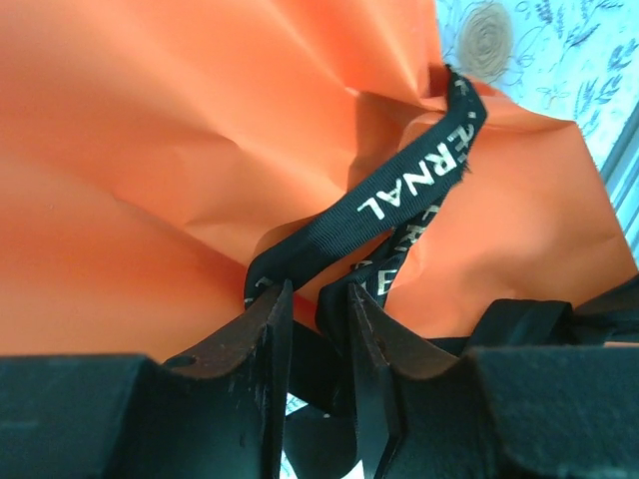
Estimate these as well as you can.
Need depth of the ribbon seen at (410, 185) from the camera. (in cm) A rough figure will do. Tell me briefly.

The camera sees the ribbon seen at (410, 185) at a depth of 14 cm.

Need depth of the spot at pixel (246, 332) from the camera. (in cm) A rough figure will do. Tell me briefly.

The camera sees the spot at pixel (246, 332) at a depth of 9 cm.

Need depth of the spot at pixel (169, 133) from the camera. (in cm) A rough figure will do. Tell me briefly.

The camera sees the spot at pixel (169, 133) at a depth of 13 cm.

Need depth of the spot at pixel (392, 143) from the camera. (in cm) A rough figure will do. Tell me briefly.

The camera sees the spot at pixel (392, 143) at a depth of 14 cm.

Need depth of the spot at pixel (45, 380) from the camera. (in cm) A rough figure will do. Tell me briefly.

The camera sees the spot at pixel (45, 380) at a depth of 3 cm.

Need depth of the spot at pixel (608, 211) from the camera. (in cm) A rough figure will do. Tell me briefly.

The camera sees the spot at pixel (608, 211) at a depth of 17 cm.

